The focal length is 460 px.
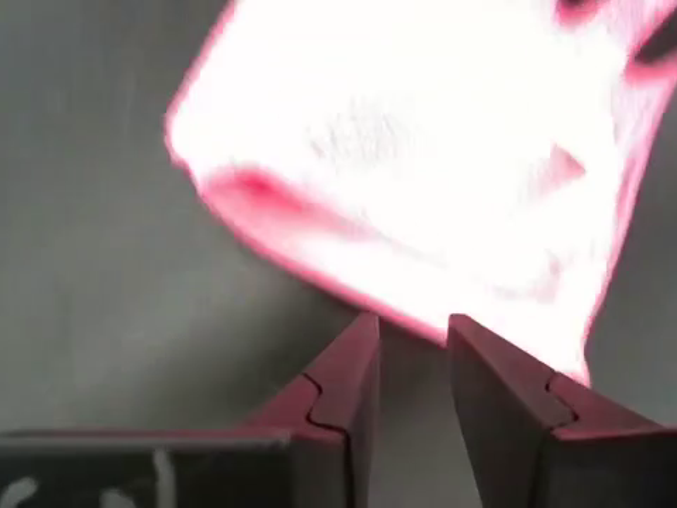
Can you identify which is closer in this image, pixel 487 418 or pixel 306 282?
pixel 487 418

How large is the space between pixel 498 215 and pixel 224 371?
0.375 ft

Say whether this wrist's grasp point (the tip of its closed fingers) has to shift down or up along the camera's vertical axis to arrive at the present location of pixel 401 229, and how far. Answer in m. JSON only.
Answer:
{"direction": "up", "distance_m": 0.029}

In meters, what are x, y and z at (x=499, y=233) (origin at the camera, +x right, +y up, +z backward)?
(0.061, 0.008, -0.169)

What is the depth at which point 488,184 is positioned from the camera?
171 mm

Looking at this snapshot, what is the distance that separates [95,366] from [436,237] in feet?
0.408

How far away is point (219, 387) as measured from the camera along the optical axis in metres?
0.158

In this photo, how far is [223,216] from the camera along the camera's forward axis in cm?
16.3

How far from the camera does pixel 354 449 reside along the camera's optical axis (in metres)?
0.065

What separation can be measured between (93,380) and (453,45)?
177mm

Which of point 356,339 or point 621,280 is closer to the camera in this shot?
point 356,339

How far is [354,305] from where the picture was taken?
0.164 m

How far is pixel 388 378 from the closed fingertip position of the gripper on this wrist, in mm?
60

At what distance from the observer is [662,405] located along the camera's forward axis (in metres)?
0.171

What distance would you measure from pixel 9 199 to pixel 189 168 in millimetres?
59

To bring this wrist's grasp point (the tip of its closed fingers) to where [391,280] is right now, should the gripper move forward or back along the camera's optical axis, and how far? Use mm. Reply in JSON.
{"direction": "forward", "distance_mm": 57}

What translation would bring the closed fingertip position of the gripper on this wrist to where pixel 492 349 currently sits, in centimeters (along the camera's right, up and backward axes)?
(1.0, 0.3, 2.6)

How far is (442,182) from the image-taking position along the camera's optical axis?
6.69 inches

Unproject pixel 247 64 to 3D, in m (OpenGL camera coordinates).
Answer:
(-0.033, 0.070, -0.171)

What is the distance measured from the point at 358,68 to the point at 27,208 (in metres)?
0.125

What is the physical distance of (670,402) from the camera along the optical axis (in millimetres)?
171

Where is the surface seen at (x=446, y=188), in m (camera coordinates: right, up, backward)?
(0.041, 0.025, -0.170)

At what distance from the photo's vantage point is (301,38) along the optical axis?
0.173 metres

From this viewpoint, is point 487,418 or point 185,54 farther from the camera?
point 185,54
